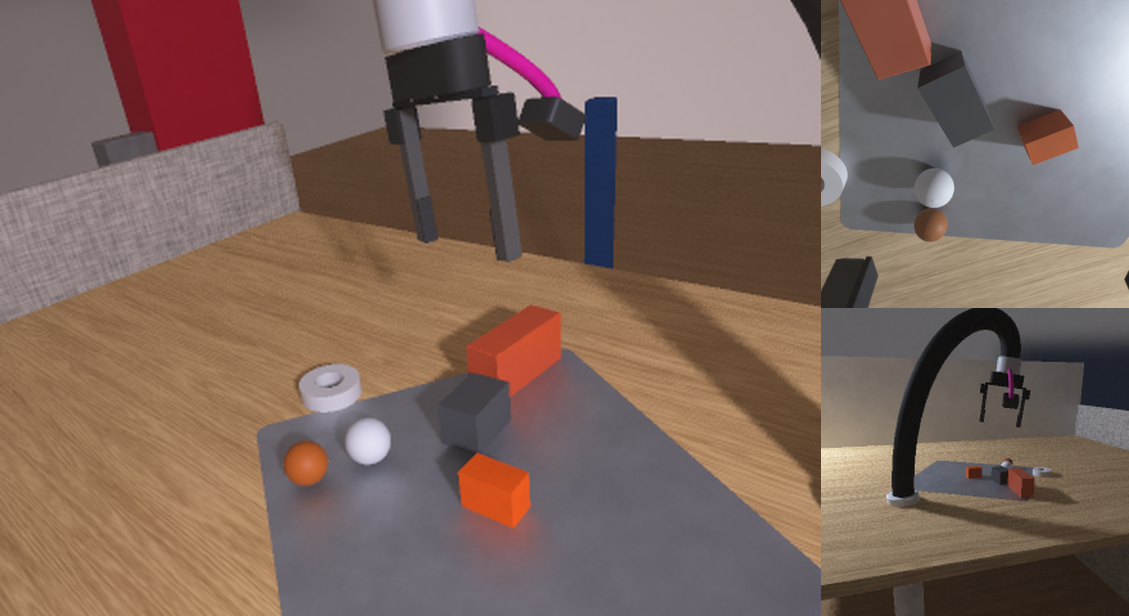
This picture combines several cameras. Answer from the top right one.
[INFO] the ball at x=934, y=188 depth: 29.2 cm
[INFO] farther from lens, the spot at x=941, y=19 or the spot at x=876, y=256: the spot at x=876, y=256
[INFO] depth of the spot at x=1053, y=218: 39.5 cm
[INFO] nearer the camera, the spot at x=994, y=3 or the spot at x=1114, y=301: the spot at x=994, y=3
[INFO] estimated depth of the block at x=955, y=99: 23.4 cm
[INFO] sensor-to-spot at x=1101, y=242 distance: 43.8 cm
[INFO] the spot at x=861, y=111 z-depth: 27.8 cm
